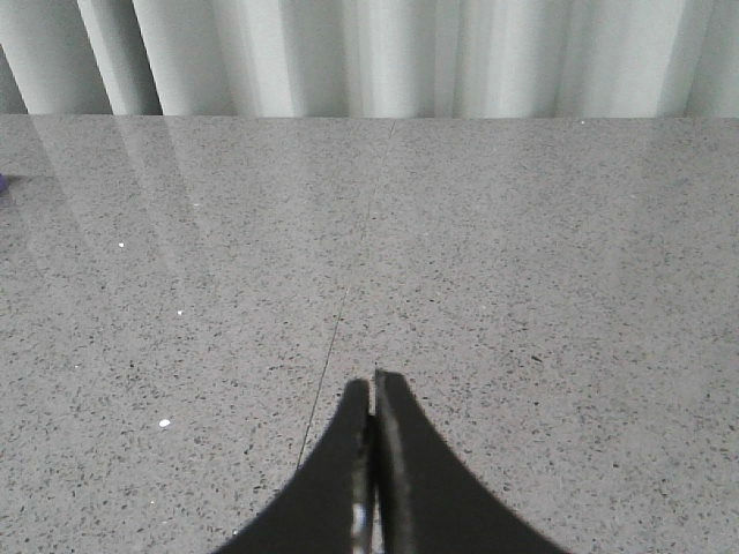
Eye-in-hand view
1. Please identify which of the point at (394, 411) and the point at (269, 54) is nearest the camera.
point at (394, 411)
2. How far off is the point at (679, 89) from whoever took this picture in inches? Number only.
24.0
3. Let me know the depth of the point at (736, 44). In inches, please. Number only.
22.7
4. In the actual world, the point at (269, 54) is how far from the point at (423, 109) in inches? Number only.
7.0
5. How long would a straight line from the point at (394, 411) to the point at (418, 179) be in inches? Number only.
17.3
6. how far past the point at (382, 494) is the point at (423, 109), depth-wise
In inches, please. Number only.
21.7
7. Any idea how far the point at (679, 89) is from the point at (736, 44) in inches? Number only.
2.5
